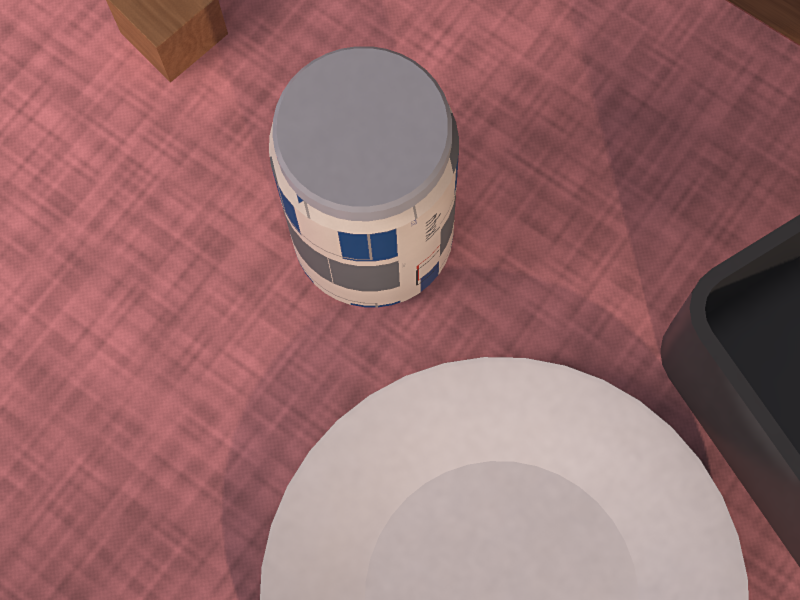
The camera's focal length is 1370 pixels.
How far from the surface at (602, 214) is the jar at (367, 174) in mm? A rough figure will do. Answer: 189 millimeters.
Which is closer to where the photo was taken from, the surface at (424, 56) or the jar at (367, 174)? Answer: The jar at (367, 174).
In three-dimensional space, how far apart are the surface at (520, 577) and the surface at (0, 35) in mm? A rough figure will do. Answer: 411 millimeters.
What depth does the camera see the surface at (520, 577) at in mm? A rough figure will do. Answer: 676 millimeters.
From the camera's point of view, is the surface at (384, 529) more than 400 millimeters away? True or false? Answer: True.
